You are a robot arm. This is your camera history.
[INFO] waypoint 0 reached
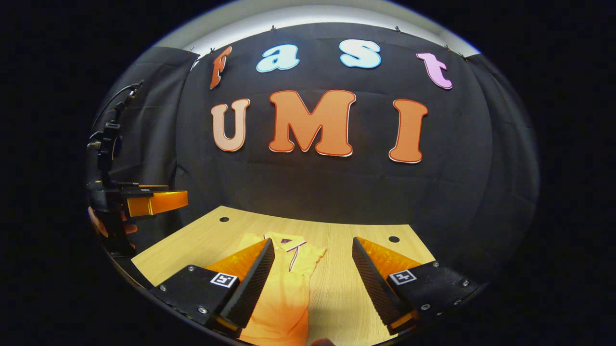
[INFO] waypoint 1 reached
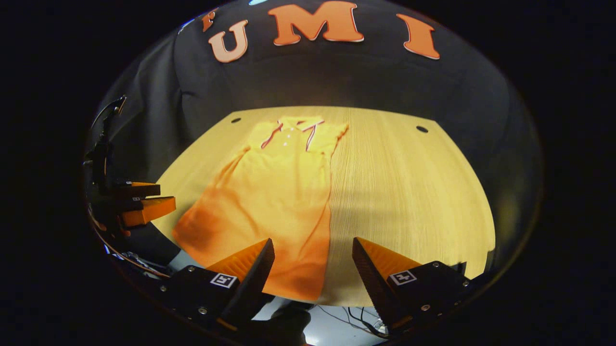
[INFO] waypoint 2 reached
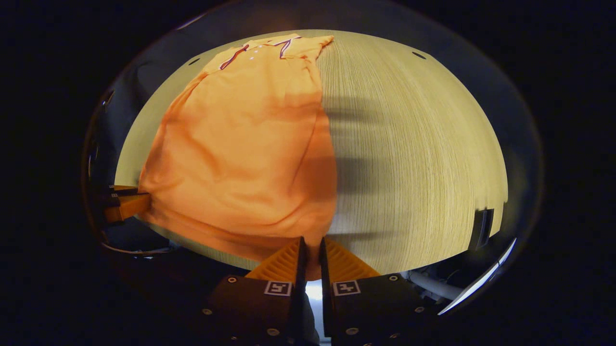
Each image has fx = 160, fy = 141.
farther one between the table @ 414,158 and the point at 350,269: the table @ 414,158
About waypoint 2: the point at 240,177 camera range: 14.3 centimetres
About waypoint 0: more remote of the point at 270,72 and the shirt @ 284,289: the point at 270,72
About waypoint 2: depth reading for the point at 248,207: 13.6 centimetres
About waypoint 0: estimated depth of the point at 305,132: 62.0 centimetres
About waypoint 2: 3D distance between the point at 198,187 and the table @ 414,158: 24.5 centimetres
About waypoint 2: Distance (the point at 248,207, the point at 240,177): 3.5 centimetres
